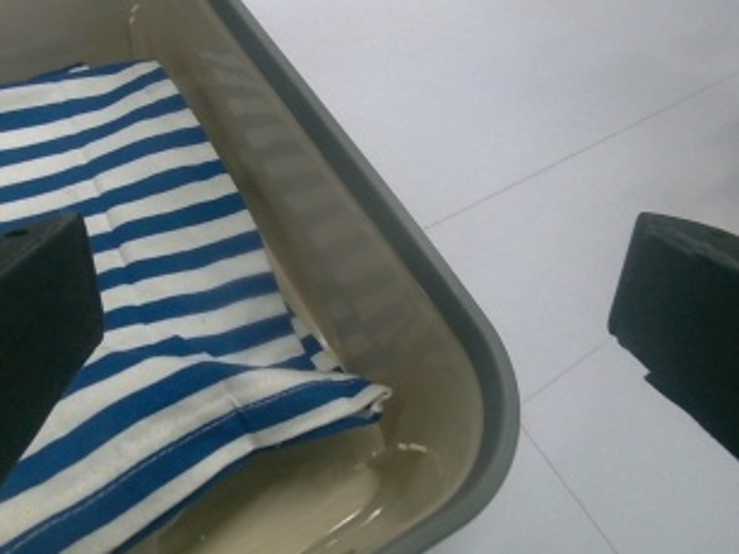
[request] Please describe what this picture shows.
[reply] A blue-and-white striped cloth lies in a beige tub with a grey rim on a pale surface, with two dark gripper fingers at the sides of the view.
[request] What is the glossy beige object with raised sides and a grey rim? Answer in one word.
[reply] Tub
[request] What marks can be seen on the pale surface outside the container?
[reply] Thin, straight lines run across it.
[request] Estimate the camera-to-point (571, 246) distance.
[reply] 11.1 inches, roughly.
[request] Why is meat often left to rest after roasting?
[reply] Resting helps the meat hold on to more of its juices when it is cut.
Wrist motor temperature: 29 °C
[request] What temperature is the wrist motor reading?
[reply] The wrist motor is reading 29 °C.
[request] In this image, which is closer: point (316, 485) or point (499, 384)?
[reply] Point (499, 384), I think.
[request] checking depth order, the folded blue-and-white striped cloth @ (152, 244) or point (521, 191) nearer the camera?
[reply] I'd say the folded blue-and-white striped cloth @ (152, 244).
